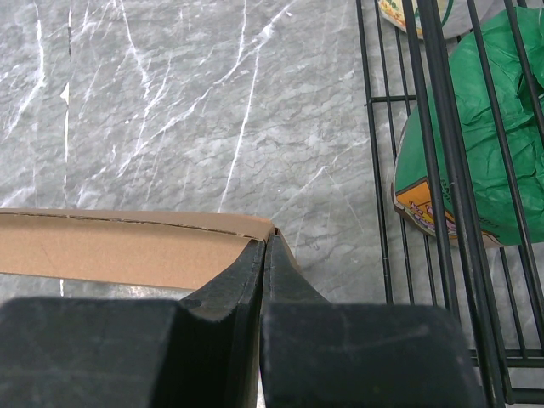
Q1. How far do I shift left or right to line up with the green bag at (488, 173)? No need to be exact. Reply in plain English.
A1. In the left-right direction, the green bag is displaced from the claw by 0.10 m to the right.

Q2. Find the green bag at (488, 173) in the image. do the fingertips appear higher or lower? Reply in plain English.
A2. In the image, the fingertips appear lower than the green bag at (488, 173).

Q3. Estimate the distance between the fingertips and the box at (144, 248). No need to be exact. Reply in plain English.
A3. The box lies roughly 0.06 m from the fingertips.

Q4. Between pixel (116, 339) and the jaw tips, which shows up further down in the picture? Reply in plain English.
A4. Pixel (116, 339) is further down in the picture.

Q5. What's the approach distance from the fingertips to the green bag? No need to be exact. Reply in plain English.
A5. Counting only the direction the gripper points, the green bag is ahead of the jaw tips by 0.03 m.

